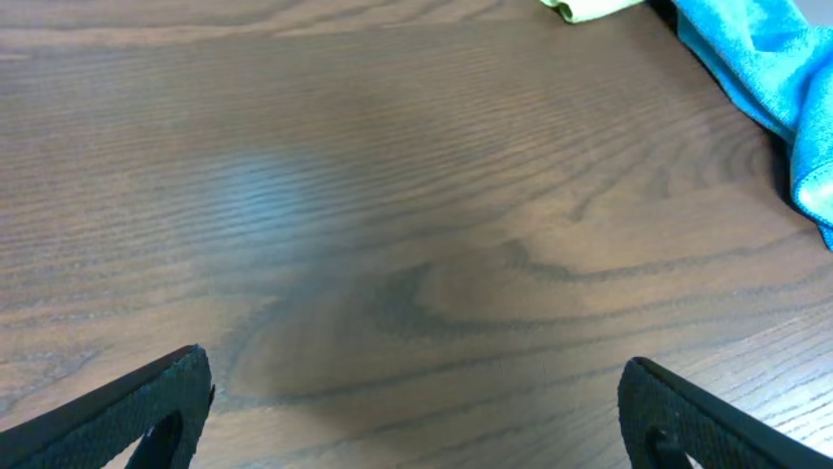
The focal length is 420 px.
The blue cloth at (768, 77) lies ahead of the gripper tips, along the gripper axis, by 26.6 cm.
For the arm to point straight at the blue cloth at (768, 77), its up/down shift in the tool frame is 4.7 cm up.
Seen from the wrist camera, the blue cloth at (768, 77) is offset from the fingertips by 26.6 cm to the right.
